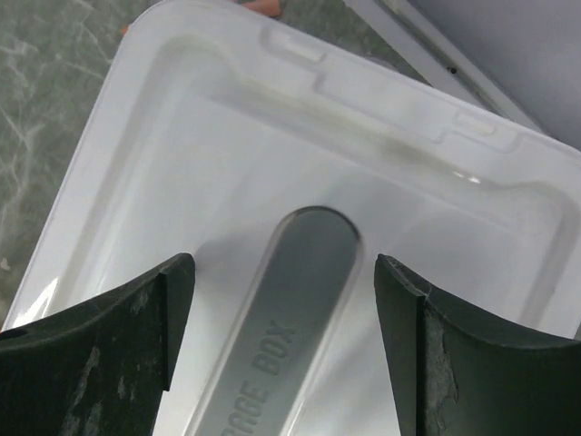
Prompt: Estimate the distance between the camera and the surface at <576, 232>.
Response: 15.1 centimeters.

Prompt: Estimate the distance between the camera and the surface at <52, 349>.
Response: 6.9 centimeters.

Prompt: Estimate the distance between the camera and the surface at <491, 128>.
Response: 14.9 centimeters.

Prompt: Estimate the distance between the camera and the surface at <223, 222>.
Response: 15.1 centimeters.

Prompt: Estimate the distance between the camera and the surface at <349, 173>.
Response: 15.0 centimeters.

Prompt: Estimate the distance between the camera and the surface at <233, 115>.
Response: 15.1 centimeters.

